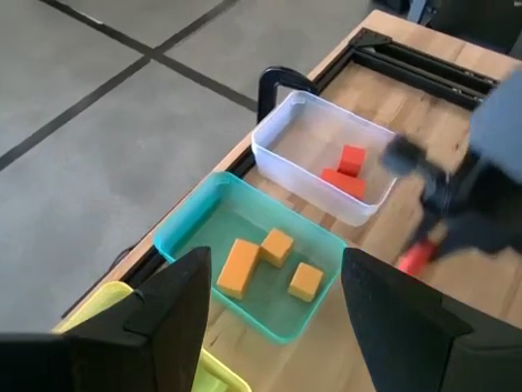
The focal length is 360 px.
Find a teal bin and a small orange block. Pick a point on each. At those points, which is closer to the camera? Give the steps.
Teal bin: at (229, 211), depth: about 47.9 cm
Small orange block: at (239, 267), depth: about 40.8 cm
Depths: 40.8 < 47.9
Closer to the camera: small orange block
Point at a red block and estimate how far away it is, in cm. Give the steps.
Position in the image: (352, 153)
Opposite edges: (348, 174), (355, 147)
Apparent size = sqrt((355 - 348)^2 + (174 - 147)^2) = 28 px
Physical size: about 3.9 cm
Distance = focal length * physical size / apparent size = 360 * 3.9 / 28 = 50.1 cm
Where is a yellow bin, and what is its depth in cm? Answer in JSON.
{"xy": [112, 290], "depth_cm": 36.8}
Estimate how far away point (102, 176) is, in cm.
157.8
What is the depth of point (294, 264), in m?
0.44
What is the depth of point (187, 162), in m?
1.62
